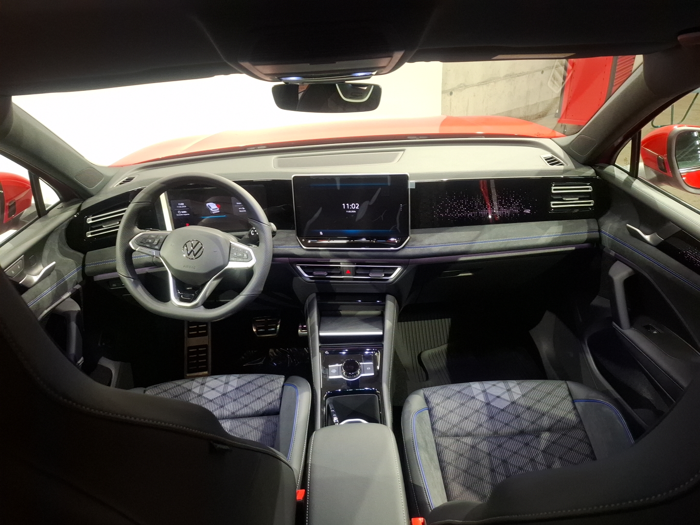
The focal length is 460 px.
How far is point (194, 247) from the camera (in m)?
1.08
